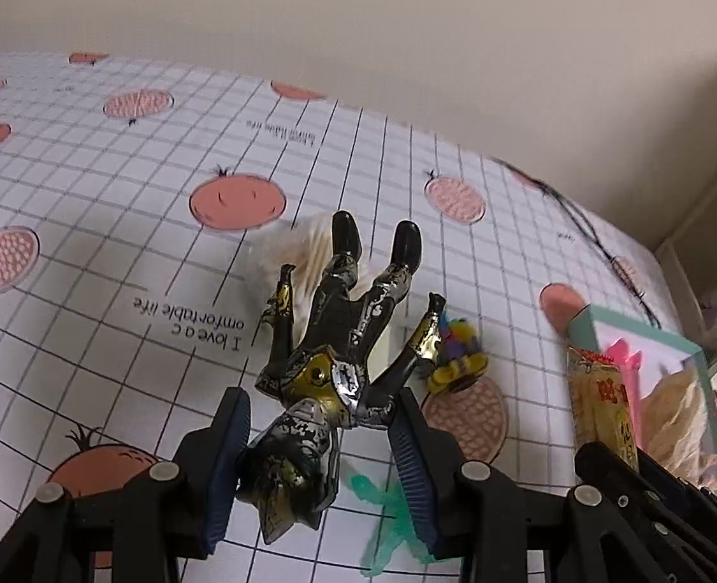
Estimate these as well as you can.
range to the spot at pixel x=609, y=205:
522 mm
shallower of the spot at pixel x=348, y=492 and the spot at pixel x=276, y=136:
The spot at pixel x=348, y=492
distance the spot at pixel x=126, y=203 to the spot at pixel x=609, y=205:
639 mm
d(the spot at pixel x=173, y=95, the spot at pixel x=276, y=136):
128 mm
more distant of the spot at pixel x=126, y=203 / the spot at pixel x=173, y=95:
The spot at pixel x=173, y=95
